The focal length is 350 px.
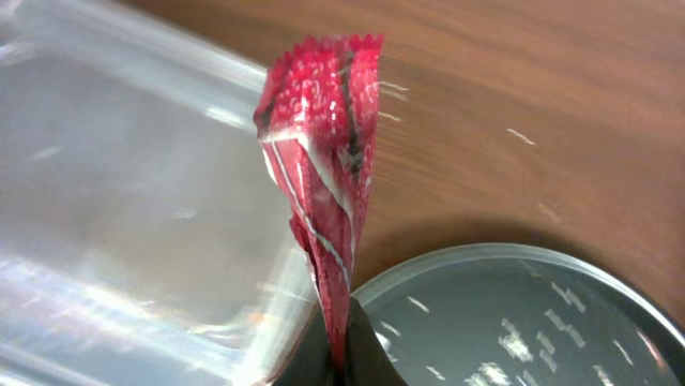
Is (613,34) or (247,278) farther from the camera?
(613,34)

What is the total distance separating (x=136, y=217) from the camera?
0.271 metres

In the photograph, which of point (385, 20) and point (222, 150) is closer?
point (222, 150)

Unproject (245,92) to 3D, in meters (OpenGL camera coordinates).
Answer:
(-0.079, 0.082, -0.282)

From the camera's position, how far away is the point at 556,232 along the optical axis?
0.288 m

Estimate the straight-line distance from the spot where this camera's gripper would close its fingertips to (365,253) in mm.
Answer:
184

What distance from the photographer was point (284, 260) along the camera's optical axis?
10.69 inches

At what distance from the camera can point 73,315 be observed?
0.261 m

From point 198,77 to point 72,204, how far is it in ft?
0.459

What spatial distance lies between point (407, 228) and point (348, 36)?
0.555 feet

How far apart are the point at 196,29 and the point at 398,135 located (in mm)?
194

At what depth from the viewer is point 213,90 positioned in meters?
0.281

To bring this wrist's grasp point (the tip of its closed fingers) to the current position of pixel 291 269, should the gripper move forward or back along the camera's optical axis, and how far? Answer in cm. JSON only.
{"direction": "forward", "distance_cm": 17.5}

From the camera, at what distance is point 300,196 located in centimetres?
8.3

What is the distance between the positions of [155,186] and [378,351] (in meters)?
0.262

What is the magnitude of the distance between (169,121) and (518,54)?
0.304 meters

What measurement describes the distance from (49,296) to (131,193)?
0.318 ft

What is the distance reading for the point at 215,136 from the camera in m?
0.280

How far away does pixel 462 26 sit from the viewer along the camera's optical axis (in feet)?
1.003

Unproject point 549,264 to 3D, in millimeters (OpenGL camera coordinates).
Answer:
(162, -55, -270)

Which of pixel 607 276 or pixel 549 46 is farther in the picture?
pixel 549 46

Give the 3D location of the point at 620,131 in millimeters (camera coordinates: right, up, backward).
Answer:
(243, 55, -302)

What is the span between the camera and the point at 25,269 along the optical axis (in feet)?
0.863

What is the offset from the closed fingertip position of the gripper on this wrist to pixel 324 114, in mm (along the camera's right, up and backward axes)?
(-3, 53, 11)

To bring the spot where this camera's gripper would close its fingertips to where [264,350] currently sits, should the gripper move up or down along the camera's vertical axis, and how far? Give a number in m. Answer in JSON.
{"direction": "down", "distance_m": 0.085}
